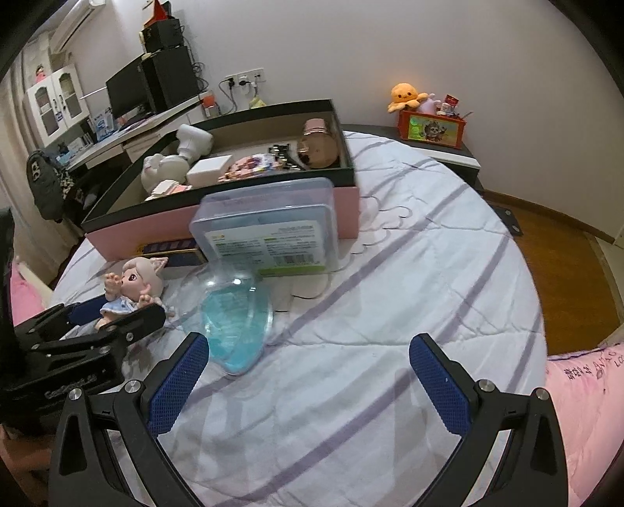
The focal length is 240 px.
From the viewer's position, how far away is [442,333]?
0.124 m

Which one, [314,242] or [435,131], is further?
[435,131]

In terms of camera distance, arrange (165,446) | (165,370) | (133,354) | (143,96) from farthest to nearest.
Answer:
1. (143,96)
2. (133,354)
3. (165,446)
4. (165,370)

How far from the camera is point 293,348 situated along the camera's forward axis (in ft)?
0.439

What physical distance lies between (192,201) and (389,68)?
1.304 metres

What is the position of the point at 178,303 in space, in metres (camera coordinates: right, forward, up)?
(-0.098, 0.164, -0.027)

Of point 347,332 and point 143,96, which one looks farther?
point 143,96

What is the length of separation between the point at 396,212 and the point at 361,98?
4.038 feet

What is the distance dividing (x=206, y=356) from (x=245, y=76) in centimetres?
149.4

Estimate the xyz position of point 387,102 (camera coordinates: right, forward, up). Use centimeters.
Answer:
(43.0, 102.5, 88.9)

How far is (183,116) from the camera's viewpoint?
0.972m

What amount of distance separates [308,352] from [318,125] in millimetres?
230

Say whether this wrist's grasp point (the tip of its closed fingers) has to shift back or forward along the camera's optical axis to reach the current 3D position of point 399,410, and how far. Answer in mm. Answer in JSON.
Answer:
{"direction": "back", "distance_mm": 28}

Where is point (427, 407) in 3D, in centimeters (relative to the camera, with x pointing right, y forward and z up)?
(6.3, 9.9, -7.3)

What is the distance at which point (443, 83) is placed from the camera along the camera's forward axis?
830 mm

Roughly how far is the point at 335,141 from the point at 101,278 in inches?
11.56

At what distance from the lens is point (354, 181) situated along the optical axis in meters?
0.147

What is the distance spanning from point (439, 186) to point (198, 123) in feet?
1.162

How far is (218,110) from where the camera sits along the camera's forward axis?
3.831 feet

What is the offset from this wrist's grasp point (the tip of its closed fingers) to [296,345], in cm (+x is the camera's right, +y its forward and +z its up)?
(-0.8, 0.5, -0.8)

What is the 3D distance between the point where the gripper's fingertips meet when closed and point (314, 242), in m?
0.053

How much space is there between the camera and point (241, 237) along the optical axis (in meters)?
0.141

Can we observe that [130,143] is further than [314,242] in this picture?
Yes

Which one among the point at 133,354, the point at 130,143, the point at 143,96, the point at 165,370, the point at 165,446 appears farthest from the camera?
the point at 143,96

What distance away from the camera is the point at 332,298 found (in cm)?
15.2

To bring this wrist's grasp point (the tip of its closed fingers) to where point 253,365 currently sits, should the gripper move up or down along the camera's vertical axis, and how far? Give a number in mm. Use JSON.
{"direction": "down", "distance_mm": 20}

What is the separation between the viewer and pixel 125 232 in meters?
0.177
